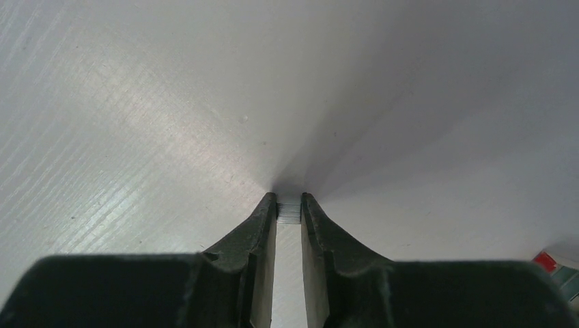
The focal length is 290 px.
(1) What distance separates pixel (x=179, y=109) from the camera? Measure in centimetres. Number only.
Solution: 13.0
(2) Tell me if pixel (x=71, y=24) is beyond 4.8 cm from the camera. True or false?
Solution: true
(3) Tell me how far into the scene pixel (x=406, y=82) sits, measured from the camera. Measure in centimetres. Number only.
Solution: 12.3
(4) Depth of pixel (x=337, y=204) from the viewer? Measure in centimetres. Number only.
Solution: 15.2
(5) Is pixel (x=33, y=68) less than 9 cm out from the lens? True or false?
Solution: false
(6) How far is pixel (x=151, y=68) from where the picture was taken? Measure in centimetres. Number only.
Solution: 12.2
